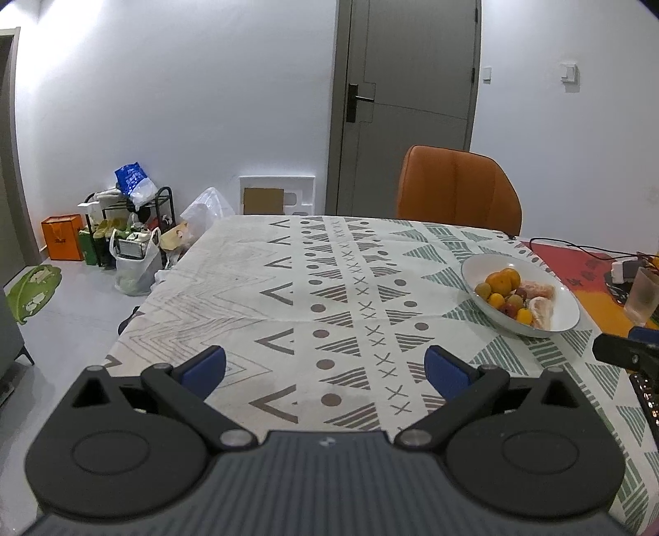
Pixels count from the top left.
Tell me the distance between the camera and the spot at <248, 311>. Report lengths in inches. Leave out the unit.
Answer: 14.5
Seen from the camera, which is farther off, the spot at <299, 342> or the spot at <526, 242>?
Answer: spot at <526, 242>
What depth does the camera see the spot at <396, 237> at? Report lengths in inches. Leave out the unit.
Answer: 23.0
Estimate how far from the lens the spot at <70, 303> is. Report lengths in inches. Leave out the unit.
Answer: 55.6
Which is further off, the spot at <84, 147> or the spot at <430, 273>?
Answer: spot at <84, 147>
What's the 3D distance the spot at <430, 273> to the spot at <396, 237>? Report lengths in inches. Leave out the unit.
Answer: 5.3
